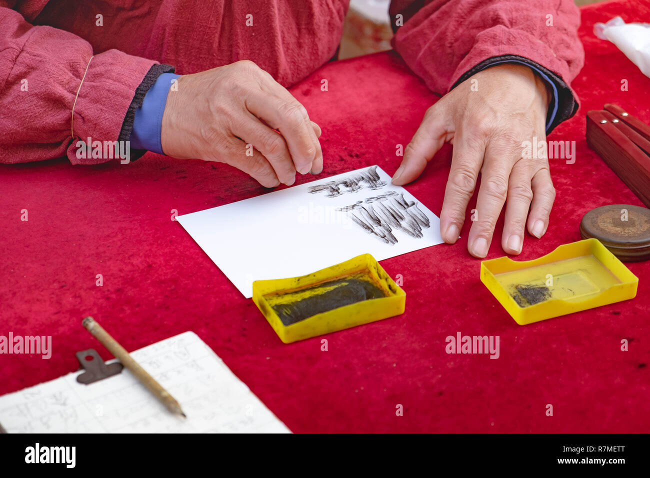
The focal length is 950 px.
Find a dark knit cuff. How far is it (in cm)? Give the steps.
Pixel: (559, 83)
Opposite edges: (480, 62), (578, 105)
Apparent size = √((578 - 480)² + (105 - 62)²) = 107 px
Physical size ≈ 10.0 cm
Distance = focal length · physical size / apparent size = 950 · 10.0 / 107 = 88.8 cm
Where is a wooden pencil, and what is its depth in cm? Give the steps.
Pixel: (132, 366)
Opposite edges: (85, 318), (185, 417)
Apparent size = √((185 - 85)² + (417 - 318)²) = 141 px
Physical size ≈ 9.1 cm
Distance = focal length · physical size / apparent size = 950 · 9.1 / 141 = 61.3 cm
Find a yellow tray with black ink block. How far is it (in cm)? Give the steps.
Pixel: (559, 281)
Opposite edges: (487, 288), (634, 275)
Apparent size = √((634 - 487)² + (288 - 275)²) = 148 px
Physical size ≈ 10.9 cm
Distance = focal length · physical size / apparent size = 950 · 10.9 / 148 = 70.0 cm
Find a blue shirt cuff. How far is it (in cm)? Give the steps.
Pixel: (548, 79)
Opposite edges: (509, 60), (555, 115)
Apparent size = √((555 - 509)² + (115 - 60)²) = 72 px
Physical size ≈ 6.7 cm
Distance = focal length · physical size / apparent size = 950 · 6.7 / 72 = 88.4 cm
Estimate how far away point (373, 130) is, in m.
0.93
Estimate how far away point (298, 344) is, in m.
0.66
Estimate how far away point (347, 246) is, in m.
0.76
